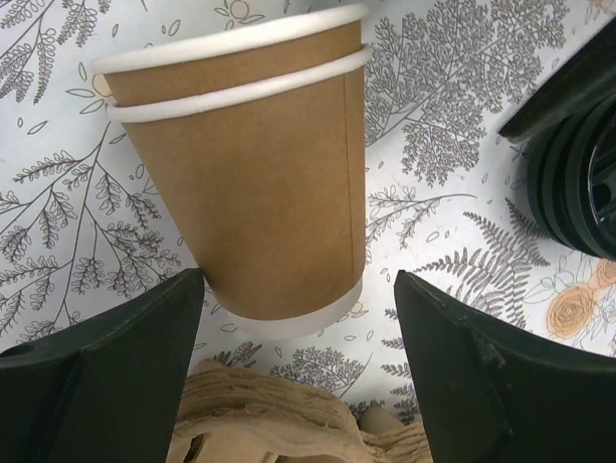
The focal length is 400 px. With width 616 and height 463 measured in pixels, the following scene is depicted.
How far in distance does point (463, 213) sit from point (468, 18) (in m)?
0.100

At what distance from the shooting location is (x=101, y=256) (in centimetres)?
17.9

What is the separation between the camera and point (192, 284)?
0.137 metres

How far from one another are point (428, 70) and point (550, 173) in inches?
3.14

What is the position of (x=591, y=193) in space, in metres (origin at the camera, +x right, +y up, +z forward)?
(0.133, 0.018, 0.185)

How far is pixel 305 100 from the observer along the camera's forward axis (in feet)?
0.333

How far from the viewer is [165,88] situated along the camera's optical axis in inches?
3.70

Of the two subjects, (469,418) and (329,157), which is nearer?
(469,418)

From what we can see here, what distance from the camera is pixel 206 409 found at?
5.63 inches

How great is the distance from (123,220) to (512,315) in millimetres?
239

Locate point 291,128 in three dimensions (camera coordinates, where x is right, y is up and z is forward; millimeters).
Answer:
(-4, 27, 104)

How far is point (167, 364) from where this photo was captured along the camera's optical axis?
11.1 centimetres

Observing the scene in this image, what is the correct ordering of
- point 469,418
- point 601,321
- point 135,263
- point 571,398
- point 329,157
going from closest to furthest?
point 571,398
point 469,418
point 329,157
point 135,263
point 601,321

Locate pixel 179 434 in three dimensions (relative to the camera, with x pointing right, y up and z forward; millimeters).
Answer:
(-45, -71, 137)

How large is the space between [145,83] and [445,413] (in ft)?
0.362

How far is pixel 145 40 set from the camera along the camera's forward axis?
160 mm

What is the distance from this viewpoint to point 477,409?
3.20 inches

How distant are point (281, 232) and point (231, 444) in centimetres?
12.7

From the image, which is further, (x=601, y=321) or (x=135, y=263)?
(x=601, y=321)

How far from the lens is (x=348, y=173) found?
0.124m

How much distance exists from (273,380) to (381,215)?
100 millimetres

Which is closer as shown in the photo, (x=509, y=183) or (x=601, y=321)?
(x=509, y=183)

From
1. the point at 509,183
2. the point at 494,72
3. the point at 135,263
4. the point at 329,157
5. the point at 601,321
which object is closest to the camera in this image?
the point at 329,157
